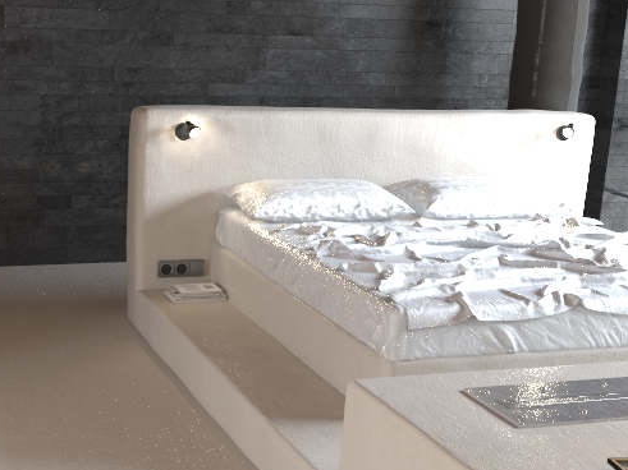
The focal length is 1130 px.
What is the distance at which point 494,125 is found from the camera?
6283 mm

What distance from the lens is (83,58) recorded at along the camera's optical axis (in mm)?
6763

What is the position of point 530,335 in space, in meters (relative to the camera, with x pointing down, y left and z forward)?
(0.37, -0.78, 4.24)

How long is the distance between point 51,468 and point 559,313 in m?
1.93

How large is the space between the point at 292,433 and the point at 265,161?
86.1 inches

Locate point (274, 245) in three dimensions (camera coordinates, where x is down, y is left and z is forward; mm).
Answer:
(49, 177, 5040)

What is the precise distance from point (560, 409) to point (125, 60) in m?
4.37

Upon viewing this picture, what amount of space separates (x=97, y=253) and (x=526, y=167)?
8.65 ft

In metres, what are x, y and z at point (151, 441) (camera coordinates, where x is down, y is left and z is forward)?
(0.79, 0.62, 4.26)

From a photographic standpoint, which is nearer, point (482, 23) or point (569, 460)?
point (569, 460)

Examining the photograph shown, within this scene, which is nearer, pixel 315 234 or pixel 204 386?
pixel 204 386

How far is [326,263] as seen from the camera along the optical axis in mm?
4623

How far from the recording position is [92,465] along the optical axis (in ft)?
13.1

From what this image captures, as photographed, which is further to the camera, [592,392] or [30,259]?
[30,259]

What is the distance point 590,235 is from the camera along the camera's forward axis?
5.49 m

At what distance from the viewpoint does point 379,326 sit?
13.4 ft

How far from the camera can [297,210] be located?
17.7 ft

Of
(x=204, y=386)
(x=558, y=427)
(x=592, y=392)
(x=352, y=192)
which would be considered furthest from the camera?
(x=352, y=192)

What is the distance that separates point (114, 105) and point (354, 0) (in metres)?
1.72

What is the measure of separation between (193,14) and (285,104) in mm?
844

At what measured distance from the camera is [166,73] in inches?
276

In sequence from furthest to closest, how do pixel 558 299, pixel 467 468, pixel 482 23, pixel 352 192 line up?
1. pixel 482 23
2. pixel 352 192
3. pixel 558 299
4. pixel 467 468

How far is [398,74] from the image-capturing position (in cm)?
767
